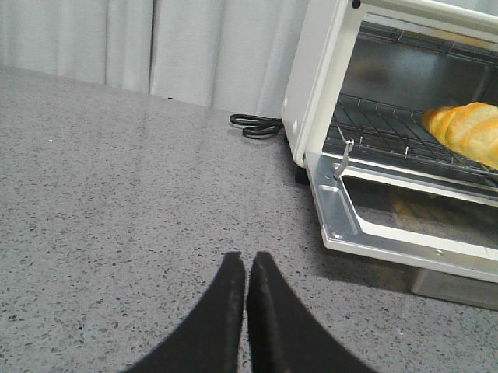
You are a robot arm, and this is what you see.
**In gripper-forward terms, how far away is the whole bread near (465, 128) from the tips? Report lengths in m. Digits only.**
0.267

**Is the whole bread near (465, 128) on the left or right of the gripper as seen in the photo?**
right

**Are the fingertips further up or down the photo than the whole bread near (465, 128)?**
down

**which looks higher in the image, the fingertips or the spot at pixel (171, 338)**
the fingertips

